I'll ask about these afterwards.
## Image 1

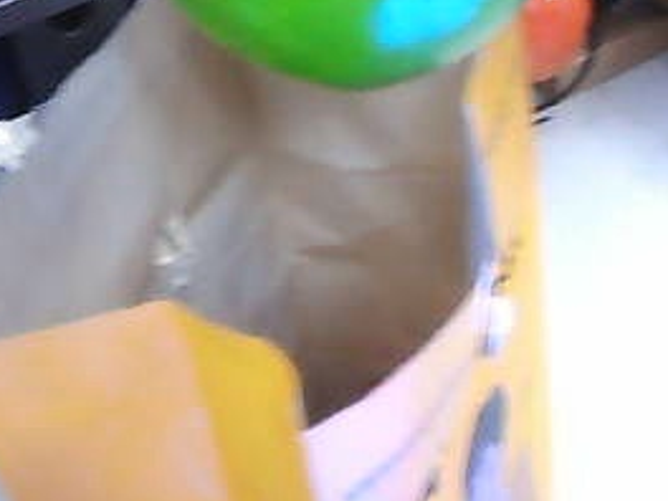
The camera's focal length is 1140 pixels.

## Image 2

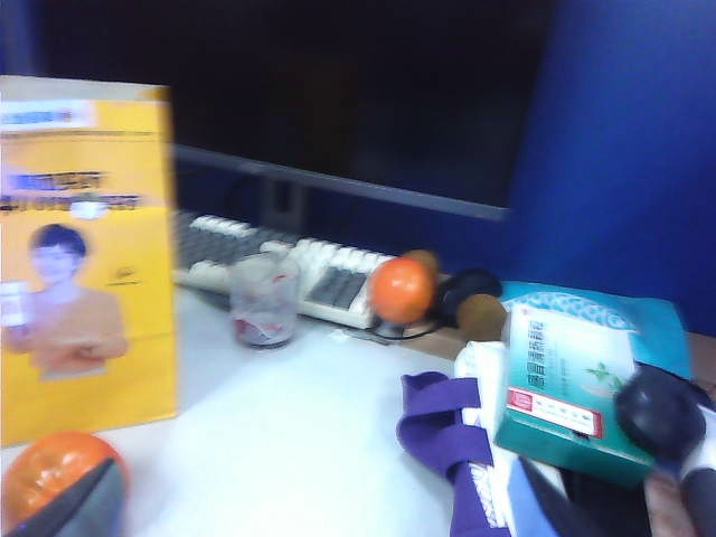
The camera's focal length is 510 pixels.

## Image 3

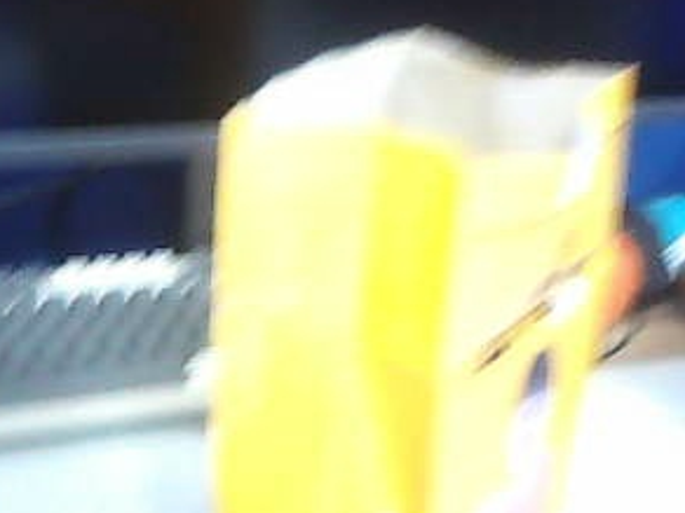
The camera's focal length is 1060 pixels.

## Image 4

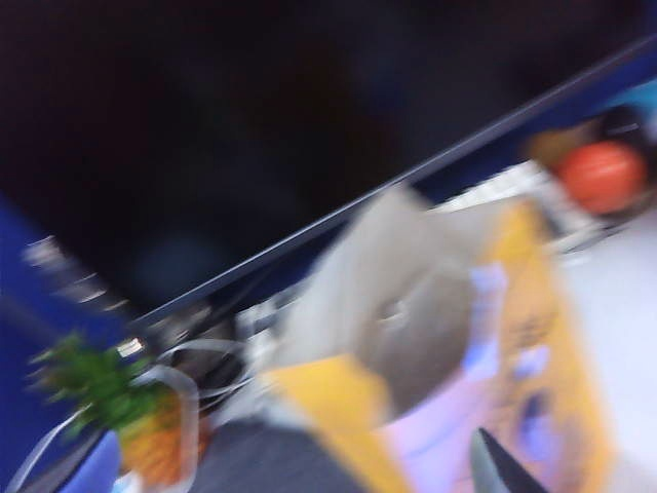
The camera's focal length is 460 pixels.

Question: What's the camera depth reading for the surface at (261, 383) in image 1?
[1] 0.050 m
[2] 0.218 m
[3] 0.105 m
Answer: [2]

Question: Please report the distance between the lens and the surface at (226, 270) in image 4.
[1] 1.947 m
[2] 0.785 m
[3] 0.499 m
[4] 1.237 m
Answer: [3]

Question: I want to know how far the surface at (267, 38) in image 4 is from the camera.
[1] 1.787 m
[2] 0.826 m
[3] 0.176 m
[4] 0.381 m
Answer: [4]

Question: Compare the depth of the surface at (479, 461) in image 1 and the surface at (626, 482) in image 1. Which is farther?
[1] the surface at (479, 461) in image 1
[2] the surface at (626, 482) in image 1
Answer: [2]

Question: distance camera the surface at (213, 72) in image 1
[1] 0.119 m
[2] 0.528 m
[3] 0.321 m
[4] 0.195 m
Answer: [3]

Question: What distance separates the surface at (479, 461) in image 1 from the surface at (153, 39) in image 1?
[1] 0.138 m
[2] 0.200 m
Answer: [1]

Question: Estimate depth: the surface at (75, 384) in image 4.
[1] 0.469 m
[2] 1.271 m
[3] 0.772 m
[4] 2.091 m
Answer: [1]

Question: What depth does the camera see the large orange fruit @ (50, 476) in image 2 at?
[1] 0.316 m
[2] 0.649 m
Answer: [1]

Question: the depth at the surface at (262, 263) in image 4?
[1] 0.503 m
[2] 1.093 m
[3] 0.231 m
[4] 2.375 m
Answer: [1]

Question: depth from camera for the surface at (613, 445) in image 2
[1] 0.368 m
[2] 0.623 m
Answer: [1]

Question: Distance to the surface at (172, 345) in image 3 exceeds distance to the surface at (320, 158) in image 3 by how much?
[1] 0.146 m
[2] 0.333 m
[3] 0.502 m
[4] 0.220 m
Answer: [2]

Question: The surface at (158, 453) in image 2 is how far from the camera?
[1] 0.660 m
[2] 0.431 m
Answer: [2]

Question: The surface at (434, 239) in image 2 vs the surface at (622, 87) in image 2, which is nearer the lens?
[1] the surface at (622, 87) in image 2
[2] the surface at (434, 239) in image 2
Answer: [1]

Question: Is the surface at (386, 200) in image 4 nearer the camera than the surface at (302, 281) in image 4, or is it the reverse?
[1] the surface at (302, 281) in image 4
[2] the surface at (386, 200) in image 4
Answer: [2]

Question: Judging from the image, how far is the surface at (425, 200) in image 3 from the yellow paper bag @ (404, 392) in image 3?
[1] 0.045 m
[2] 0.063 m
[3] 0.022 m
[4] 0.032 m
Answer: [2]

